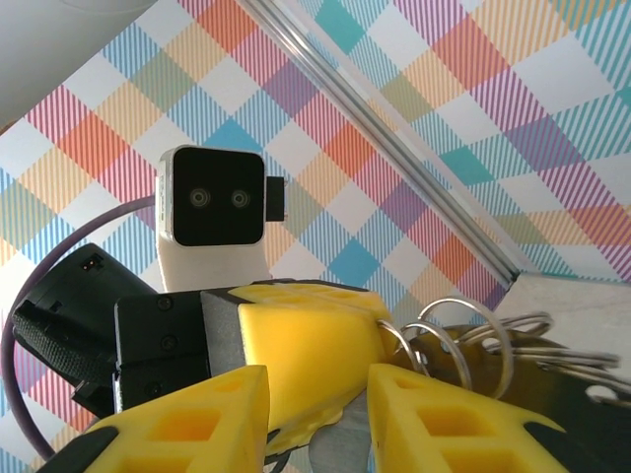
Operator: So how far away from us is the surface at column 91, row 301 in this picture? In cm, please. No need to be exact. Return JSON.
Robot: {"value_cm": 20}
Operator: The surface at column 414, row 299 — depth? In cm, please. No need to be exact. Return JSON.
Robot: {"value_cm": 86}
Operator: In this image, which is closer: the surface at column 208, row 413 or the surface at column 145, row 180? Return JSON.
Robot: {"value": "surface at column 208, row 413"}
Operator: From where this photo was taken, how far away is the surface at column 425, row 80? In cm, please. No need to be exact. Return JSON.
Robot: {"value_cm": 64}
Operator: Distance from the surface at column 384, row 111 to the surface at column 145, row 180? In cm, please. No need to be exact. Return JSON.
Robot: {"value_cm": 48}
Operator: How far is the surface at column 254, row 180 from where the picture was taken? In cm, please. No need to be exact. Return JSON.
Robot: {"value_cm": 17}
Operator: Please compute the straight-line distance between the surface at column 208, row 413 and the surface at column 91, row 301. In cm, please. No need to be exact. Return JSON.
Robot: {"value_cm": 16}
